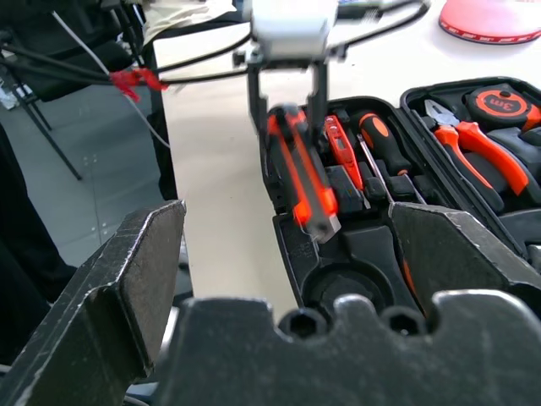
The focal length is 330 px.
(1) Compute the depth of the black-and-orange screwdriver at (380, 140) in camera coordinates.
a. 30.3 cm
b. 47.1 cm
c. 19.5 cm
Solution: a
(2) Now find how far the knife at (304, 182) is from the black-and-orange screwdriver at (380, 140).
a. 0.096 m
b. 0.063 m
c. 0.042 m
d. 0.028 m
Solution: a
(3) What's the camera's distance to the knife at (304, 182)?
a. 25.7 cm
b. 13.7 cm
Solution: a
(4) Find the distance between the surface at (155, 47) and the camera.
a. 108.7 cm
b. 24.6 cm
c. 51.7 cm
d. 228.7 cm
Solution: c
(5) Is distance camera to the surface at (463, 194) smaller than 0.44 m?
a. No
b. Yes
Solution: b
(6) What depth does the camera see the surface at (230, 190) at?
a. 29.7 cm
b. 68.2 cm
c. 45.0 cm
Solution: a
